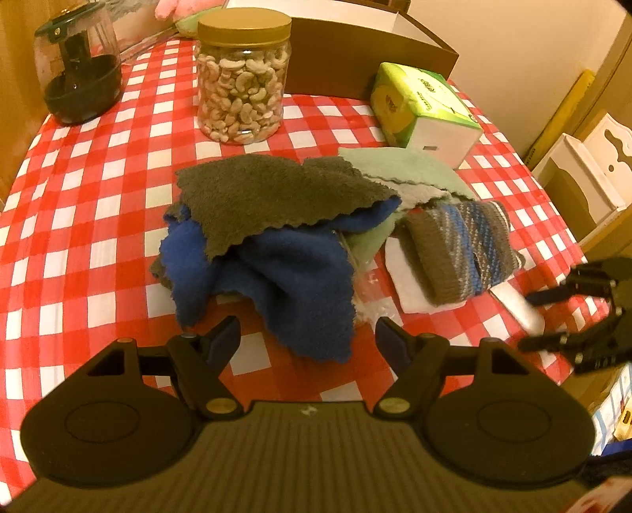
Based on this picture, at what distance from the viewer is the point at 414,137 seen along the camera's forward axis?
29.6 centimetres

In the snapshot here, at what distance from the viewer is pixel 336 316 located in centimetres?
19.0

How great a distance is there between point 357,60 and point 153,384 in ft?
1.389

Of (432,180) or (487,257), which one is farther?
(432,180)

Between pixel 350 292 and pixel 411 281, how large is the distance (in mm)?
74

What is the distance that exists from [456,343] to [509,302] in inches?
3.50

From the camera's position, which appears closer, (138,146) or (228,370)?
(228,370)

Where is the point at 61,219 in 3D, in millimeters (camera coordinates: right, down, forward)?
(-253, -31, 221)

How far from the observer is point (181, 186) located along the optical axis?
205 mm

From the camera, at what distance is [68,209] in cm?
22.9

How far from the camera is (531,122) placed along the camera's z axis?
1.094m

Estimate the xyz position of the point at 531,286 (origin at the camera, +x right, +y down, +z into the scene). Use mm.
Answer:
(259, 42, 270)

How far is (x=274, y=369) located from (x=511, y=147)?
0.530 m

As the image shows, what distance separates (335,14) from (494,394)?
64.3 cm

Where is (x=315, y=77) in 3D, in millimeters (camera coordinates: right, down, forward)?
(9, -238, 356)

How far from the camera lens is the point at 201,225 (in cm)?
20.2

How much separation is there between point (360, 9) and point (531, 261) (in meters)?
0.551

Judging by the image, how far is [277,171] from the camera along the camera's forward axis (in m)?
0.213

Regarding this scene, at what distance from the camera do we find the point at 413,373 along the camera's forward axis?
7.3 centimetres

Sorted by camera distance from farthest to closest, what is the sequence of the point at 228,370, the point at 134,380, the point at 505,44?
1. the point at 505,44
2. the point at 228,370
3. the point at 134,380

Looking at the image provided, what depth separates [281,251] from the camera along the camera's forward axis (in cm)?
19.3

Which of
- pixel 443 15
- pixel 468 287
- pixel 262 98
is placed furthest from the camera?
pixel 443 15

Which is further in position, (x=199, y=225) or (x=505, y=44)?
(x=505, y=44)
